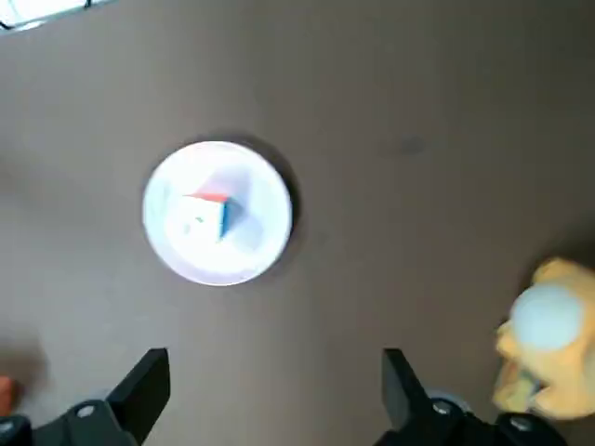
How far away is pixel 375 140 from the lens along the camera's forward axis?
457 millimetres

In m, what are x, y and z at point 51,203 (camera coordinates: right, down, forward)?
(-0.326, -0.029, 0.471)

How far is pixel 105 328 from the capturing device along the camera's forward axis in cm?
50.3

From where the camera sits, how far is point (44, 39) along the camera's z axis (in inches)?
17.19

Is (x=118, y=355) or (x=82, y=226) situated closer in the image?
(x=82, y=226)

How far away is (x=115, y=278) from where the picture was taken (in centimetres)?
49.0

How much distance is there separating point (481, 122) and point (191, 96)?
14.44 inches

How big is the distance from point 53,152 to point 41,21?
0.15 meters

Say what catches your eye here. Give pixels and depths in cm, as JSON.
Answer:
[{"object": "yellow plush toy", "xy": [549, 344], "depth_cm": 38.7}, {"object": "small multicoloured cube", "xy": [209, 215], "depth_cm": 42.4}, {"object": "white round plate", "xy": [260, 246], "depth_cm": 47.2}]

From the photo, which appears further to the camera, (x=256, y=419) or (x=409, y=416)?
(x=256, y=419)

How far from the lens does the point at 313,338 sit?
0.51 m

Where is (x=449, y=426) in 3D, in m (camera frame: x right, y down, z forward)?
(0.038, 0.051, 0.089)

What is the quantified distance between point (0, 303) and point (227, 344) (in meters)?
0.32

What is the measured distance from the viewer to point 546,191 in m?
0.47

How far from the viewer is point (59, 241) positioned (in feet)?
1.58

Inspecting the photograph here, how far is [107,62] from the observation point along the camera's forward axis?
441mm

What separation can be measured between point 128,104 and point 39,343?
360 mm

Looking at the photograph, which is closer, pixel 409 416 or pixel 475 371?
pixel 409 416
